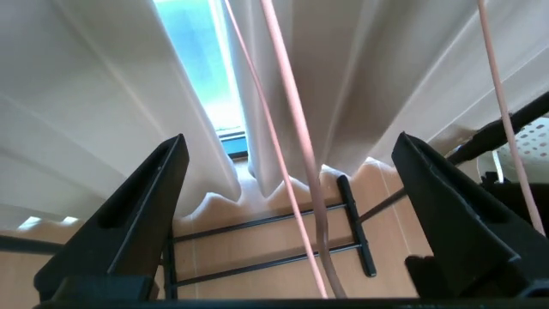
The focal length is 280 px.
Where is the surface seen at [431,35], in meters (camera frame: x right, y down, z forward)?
(0.285, -0.213, 0.502)

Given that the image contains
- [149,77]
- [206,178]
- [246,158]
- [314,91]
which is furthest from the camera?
[246,158]

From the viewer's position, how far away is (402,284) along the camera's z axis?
105.4 centimetres

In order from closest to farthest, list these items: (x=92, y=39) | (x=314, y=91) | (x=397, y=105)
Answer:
(x=92, y=39)
(x=314, y=91)
(x=397, y=105)

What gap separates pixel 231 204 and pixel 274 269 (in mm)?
314

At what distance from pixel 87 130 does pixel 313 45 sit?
450 millimetres

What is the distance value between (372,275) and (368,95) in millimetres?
712

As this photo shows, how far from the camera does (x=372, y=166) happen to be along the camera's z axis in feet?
4.098

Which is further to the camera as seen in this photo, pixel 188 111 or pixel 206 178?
pixel 206 178

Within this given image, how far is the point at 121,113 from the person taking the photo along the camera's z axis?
0.556 metres

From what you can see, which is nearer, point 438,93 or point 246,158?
point 438,93

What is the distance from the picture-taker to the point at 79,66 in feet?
1.409

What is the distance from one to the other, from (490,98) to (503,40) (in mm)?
296

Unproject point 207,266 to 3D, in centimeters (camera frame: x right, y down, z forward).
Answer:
(-25.4, 43.6, 108.9)

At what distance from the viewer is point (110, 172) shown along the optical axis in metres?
0.732

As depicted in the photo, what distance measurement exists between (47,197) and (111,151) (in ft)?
1.432

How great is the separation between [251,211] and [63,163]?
69.0 centimetres

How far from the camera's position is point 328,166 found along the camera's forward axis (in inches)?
47.95

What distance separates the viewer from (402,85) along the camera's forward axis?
632mm

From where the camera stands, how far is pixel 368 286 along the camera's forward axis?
105.3 centimetres

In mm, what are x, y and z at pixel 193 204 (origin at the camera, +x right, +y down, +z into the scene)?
(-316, 201, 1125)

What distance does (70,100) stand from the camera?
0.462 meters

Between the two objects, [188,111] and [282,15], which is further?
[188,111]
